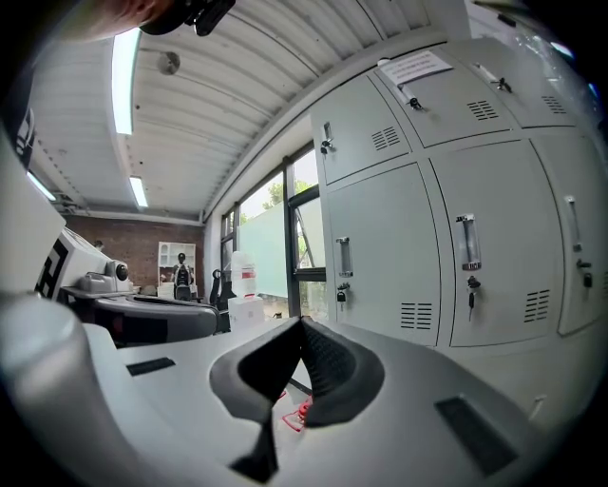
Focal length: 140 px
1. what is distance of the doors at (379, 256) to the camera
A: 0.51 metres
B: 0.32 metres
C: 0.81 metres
B
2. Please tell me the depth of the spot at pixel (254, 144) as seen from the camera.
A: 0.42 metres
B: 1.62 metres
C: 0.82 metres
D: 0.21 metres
B
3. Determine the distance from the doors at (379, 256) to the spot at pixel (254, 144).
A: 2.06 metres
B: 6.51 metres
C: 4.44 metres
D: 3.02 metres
A
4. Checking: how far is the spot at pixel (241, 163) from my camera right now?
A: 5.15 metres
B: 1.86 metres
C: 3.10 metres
B
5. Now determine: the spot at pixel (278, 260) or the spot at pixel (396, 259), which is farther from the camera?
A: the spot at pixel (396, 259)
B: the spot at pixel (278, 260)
B
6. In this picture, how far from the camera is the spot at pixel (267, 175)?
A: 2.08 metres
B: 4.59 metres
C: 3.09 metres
A
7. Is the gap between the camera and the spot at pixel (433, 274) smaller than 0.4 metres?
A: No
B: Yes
B
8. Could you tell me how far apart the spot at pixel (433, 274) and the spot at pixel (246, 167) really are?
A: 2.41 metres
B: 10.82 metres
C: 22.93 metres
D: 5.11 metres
A
